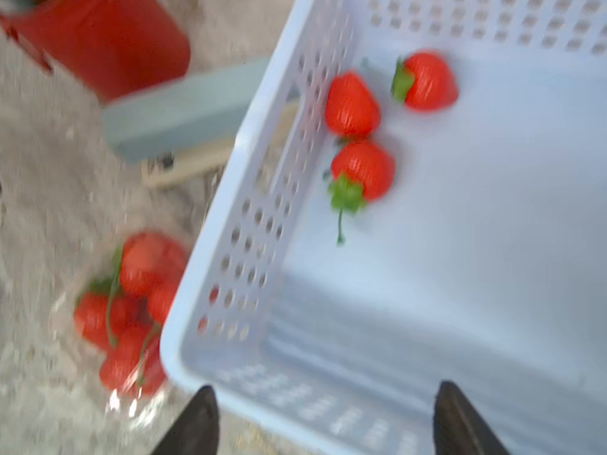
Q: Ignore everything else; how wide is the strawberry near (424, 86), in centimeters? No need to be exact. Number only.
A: 4
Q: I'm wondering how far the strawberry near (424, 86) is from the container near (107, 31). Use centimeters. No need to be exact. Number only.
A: 22
